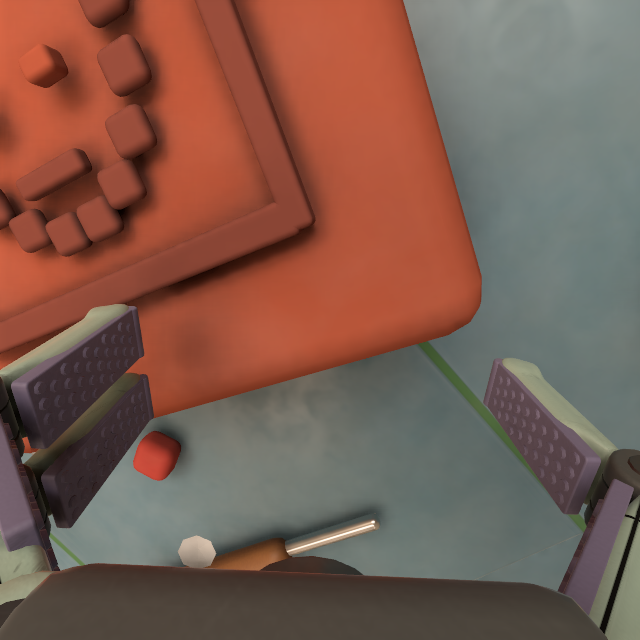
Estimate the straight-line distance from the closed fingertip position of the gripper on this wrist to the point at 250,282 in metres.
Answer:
0.041

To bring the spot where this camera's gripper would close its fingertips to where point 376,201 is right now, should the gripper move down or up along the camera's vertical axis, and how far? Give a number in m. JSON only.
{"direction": "up", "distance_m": 0.057}

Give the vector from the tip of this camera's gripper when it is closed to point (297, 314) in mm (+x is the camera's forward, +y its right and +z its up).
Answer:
(6, -8, 20)

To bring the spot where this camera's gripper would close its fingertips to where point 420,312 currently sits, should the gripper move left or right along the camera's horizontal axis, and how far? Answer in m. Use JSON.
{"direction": "right", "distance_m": 0.036}

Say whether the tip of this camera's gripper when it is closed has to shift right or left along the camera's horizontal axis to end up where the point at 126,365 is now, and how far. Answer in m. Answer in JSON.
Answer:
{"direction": "left", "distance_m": 0.060}

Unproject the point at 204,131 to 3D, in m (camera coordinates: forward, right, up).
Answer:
(0.125, -0.039, 0.063)

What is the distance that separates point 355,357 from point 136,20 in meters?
0.135

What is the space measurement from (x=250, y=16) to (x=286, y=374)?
121 millimetres

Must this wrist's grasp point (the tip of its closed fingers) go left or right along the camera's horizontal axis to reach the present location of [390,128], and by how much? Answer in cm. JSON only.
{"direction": "right", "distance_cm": 2.3}

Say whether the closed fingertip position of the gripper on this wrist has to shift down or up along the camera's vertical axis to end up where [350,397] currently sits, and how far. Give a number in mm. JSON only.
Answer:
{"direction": "down", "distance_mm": 42}

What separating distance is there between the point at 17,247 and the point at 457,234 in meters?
0.173

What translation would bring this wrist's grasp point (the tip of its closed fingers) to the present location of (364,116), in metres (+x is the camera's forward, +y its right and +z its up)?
(-0.017, 0.015, 0.081)

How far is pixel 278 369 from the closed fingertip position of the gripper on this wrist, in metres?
0.023

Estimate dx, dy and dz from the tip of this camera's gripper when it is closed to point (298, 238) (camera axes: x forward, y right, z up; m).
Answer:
(-0.002, -0.007, 0.047)

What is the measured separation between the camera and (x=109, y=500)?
376 millimetres

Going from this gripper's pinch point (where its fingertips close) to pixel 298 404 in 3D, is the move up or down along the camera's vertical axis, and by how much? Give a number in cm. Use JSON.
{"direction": "down", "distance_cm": 5.0}

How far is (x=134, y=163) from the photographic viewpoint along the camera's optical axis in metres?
0.133

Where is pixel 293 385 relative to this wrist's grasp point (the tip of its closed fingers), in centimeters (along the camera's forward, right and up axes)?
(16.5, -2.0, -3.4)

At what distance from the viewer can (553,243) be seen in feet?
0.760

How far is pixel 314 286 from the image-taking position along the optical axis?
134 mm
